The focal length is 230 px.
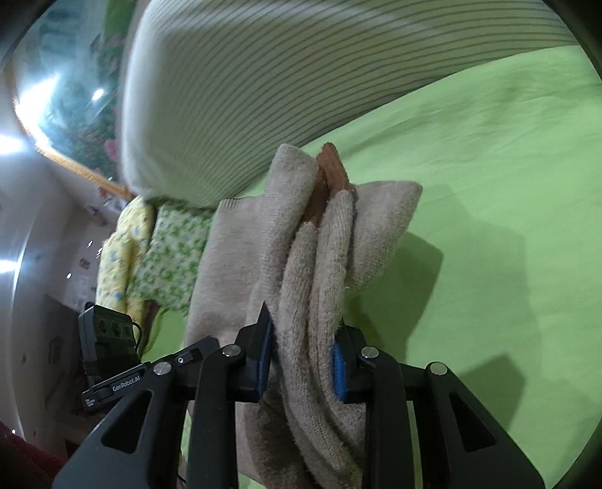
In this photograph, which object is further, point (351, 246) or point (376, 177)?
point (376, 177)

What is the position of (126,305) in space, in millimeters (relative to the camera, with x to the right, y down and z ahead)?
(-537, 167, 562)

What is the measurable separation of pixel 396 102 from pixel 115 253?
31.09 inches

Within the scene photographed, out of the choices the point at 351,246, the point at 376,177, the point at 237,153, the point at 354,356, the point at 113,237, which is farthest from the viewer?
the point at 113,237

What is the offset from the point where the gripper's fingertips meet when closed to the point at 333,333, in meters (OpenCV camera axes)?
(0.013, -0.001, -0.033)

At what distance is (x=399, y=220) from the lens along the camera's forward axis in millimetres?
118

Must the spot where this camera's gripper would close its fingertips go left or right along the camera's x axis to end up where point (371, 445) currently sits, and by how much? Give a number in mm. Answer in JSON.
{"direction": "right", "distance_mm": 18}

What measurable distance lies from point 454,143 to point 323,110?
167mm

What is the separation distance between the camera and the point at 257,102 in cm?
26.1

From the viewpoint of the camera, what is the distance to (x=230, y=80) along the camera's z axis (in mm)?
227

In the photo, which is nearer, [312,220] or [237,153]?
[312,220]

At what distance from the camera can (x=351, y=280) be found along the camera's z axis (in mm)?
114

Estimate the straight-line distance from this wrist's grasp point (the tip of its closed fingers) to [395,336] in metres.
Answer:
0.103

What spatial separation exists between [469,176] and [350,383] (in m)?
0.199

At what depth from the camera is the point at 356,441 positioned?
7.6 centimetres

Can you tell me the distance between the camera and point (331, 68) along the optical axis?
198mm

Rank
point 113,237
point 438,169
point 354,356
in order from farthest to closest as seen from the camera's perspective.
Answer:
point 113,237 → point 438,169 → point 354,356

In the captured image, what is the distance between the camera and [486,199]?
0.147 meters

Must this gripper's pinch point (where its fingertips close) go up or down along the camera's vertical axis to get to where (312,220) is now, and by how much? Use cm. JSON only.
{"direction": "up", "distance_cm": 5.4}

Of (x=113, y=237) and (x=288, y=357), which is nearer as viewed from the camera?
(x=288, y=357)

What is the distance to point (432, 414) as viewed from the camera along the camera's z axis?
0.052 metres

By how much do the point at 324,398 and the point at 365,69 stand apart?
0.953 ft

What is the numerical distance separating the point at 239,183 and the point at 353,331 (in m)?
0.423

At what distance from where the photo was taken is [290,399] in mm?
89

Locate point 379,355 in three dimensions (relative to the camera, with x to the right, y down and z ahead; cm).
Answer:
(3.0, 4.0, 7.9)

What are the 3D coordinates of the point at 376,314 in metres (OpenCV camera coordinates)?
(0.070, 0.058, 0.200)

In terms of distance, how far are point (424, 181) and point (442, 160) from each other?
0.030 meters
